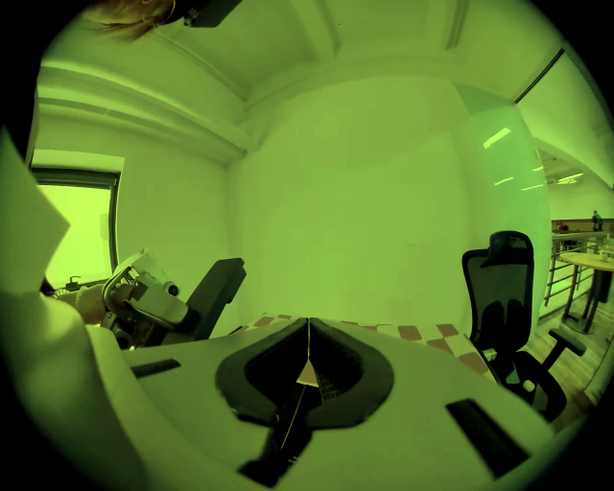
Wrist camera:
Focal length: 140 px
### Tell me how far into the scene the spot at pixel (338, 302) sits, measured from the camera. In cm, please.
about 106.5 centimeters

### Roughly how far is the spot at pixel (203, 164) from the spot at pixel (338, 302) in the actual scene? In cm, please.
about 179.6 centimeters

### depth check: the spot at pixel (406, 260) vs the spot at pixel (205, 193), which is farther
the spot at pixel (205, 193)

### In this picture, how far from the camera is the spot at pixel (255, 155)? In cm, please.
about 123.5 centimeters

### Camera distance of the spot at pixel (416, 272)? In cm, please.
about 82.7 centimeters

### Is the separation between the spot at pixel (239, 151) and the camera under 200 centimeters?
yep

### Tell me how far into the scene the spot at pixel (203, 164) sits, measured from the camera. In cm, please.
about 116.2 centimeters

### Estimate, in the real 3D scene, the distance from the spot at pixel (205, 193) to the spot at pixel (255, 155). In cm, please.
about 61.4 centimeters

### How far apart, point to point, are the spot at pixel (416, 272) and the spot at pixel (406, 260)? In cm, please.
about 11.4 centimeters

